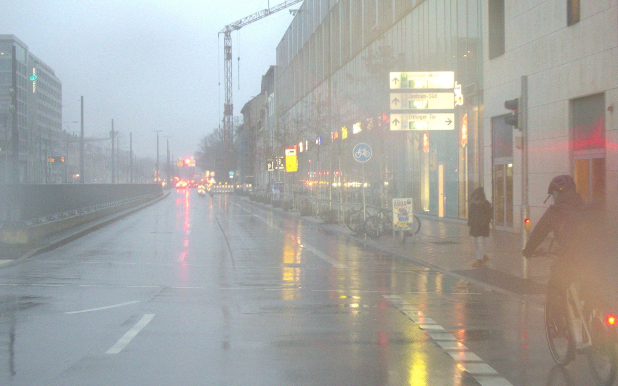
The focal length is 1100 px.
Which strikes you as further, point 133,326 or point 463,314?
point 463,314

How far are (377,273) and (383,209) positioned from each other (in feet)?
17.1

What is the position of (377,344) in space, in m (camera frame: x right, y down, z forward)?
(2.20, 4.83, 34.60)

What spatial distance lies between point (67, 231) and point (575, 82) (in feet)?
46.2

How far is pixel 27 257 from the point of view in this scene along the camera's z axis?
2228 cm

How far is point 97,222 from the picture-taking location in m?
37.6

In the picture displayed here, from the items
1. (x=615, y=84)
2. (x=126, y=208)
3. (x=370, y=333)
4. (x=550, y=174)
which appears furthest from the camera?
(x=126, y=208)

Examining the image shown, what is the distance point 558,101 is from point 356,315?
9.78 metres

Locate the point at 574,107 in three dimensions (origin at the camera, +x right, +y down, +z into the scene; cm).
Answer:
(676, -203, 2785)

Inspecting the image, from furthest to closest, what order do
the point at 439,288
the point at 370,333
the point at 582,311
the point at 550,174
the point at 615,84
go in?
the point at 439,288
the point at 370,333
the point at 550,174
the point at 615,84
the point at 582,311

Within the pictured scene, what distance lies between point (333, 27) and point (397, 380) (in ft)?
31.8

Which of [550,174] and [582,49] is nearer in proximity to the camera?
[582,49]

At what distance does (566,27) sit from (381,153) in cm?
795

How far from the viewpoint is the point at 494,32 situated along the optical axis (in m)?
35.6

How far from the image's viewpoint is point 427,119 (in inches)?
1182

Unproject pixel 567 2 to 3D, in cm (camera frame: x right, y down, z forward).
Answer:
(670, -477, 2833)

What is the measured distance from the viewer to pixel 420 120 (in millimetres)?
29950

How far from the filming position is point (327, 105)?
3014cm

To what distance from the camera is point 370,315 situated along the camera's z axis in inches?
1368

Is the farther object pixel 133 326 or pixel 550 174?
pixel 550 174

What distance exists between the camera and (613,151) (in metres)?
25.3

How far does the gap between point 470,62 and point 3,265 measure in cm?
1491

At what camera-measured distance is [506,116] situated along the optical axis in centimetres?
2974
